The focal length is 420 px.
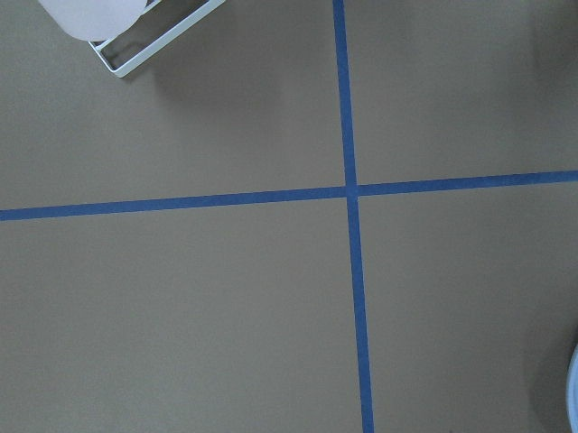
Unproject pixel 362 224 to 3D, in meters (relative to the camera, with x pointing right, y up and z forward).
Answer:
(0.066, -0.005, 0.378)

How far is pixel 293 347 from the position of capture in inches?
14.95

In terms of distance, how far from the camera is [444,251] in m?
0.375

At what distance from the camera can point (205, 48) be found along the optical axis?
38.5cm

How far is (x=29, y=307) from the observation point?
1.280 feet

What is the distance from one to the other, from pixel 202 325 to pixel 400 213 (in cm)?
20.6

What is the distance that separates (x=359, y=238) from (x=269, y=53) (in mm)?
187

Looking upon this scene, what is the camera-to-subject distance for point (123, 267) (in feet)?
1.268

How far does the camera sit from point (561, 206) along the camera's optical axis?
0.371 metres

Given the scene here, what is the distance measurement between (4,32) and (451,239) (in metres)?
0.456

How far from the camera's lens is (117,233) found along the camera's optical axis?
0.387 m

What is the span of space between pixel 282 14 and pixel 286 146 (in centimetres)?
12.0

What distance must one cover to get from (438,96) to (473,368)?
245mm

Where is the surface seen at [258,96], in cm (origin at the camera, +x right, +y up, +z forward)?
(-2.8, 11.1, 38.2)

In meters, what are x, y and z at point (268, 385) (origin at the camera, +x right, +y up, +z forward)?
(-0.019, -0.151, 0.380)

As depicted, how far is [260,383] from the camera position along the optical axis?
38.1 cm

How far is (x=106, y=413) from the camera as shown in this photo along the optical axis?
1.268 ft

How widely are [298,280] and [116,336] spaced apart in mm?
175
